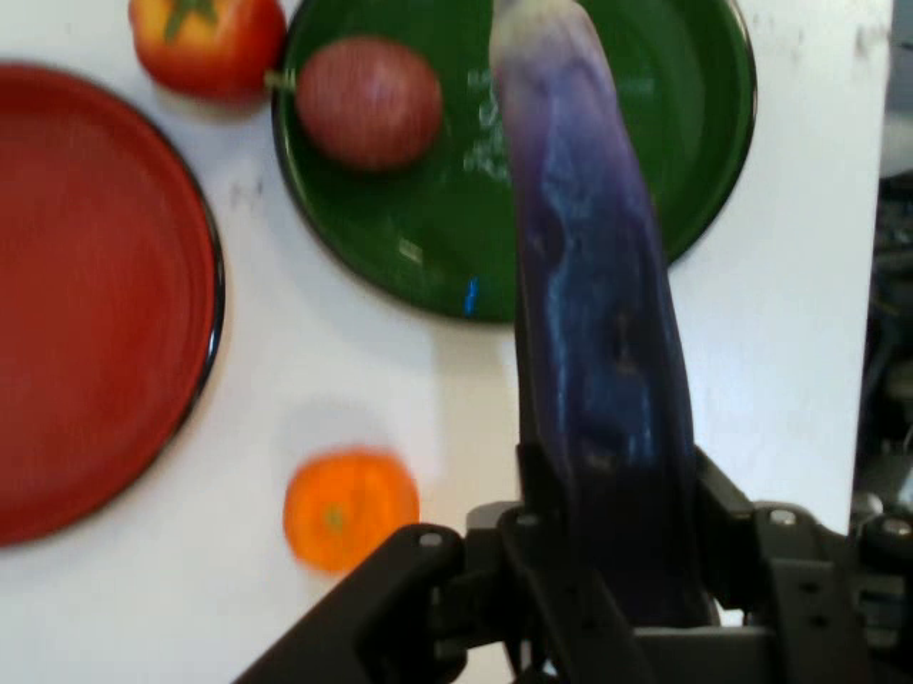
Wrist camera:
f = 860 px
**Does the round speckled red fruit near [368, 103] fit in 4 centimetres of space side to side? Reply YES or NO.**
NO

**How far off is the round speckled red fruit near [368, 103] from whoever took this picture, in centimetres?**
Its depth is about 38.4 centimetres.

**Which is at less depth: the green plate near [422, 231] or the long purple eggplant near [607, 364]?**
The long purple eggplant is closer to the camera.

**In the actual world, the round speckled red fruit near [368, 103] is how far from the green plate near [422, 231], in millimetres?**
Straight line: 72 millimetres.

